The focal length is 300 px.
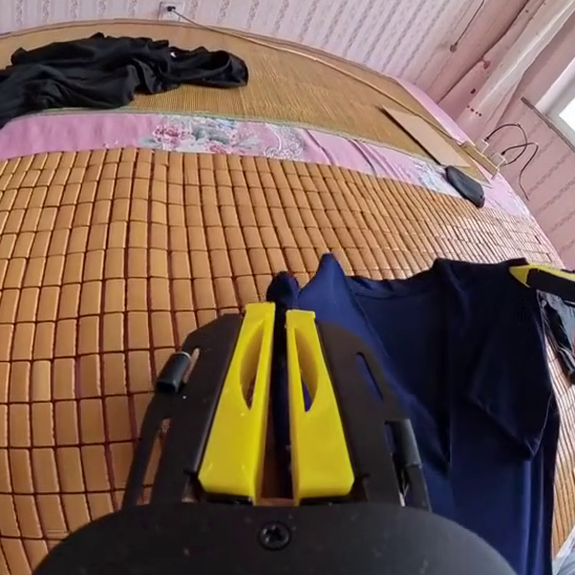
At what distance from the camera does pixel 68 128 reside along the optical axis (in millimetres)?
382

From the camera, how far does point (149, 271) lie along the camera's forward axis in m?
0.303

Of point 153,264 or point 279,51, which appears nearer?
point 153,264

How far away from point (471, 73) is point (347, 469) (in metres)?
2.225

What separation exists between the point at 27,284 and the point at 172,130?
1.170ft

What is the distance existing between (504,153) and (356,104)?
1.342 m

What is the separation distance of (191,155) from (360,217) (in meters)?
0.297

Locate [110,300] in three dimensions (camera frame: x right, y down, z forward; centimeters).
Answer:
(-18.0, 1.1, 26.9)

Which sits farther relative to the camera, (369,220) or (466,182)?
(466,182)

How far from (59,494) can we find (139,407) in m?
0.110

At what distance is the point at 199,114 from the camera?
1.692 feet

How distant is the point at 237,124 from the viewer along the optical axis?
21.08 inches

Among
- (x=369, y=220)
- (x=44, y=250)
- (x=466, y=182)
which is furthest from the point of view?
(x=466, y=182)

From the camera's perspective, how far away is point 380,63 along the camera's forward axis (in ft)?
4.385

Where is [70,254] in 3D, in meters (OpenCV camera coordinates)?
(-0.244, -0.040, 0.279)

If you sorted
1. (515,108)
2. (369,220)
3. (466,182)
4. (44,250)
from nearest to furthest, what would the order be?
1. (44,250)
2. (369,220)
3. (466,182)
4. (515,108)

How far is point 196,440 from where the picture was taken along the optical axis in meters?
0.066

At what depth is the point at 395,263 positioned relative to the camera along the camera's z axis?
455 millimetres

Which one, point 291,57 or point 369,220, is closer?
point 369,220

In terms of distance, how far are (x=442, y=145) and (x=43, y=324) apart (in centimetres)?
122.0

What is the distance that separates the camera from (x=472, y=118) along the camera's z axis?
1.414m

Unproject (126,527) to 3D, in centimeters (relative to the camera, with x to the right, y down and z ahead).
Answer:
(-3.2, 4.7, 4.1)

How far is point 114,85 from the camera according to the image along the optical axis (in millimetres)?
421
